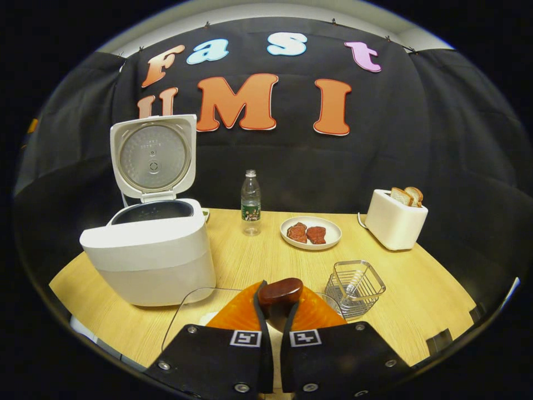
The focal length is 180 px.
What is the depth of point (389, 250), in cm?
43.7
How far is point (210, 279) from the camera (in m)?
0.27
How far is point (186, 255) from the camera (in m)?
0.22
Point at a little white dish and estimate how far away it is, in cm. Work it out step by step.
Position in the image: (312, 221)
Edges: (280, 231), (341, 235)
Apparent span = √((341 − 280)² + (235 − 231)²) = 61 px
Actual span ≈ 19.9 cm
Depth = focal length × actual span ÷ apparent span = 180 × 19.9 ÷ 61 = 58.7 cm
